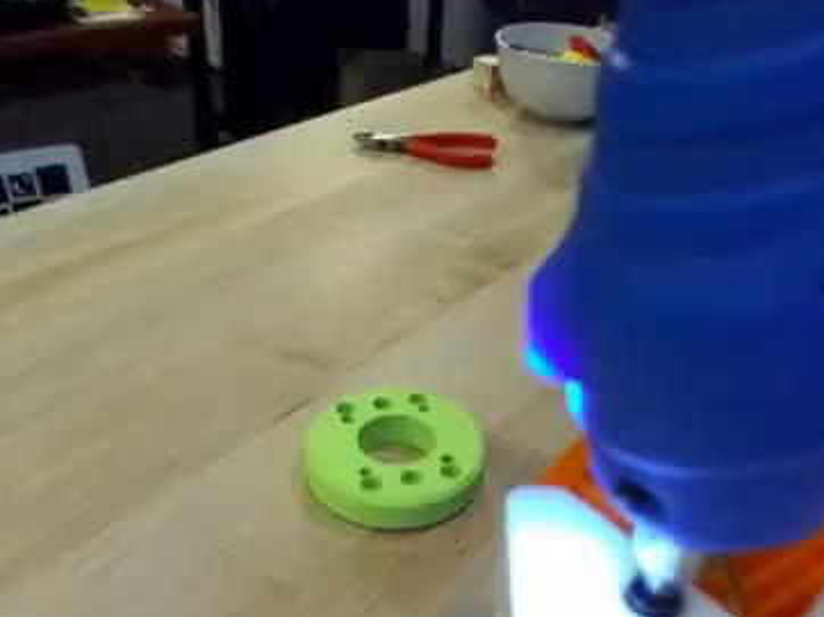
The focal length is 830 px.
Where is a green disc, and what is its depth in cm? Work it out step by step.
Pixel: (394, 440)
Edge pixels: (306, 459), (483, 459)
Size in the image = 483 - 306 = 177 px
Physical size: about 8.5 cm
Depth = focal length * physical size / size in the image = 830 * 8.5 / 177 = 39.9 cm
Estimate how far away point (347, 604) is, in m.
0.35
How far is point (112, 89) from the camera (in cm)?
354.7
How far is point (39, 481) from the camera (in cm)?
39.4
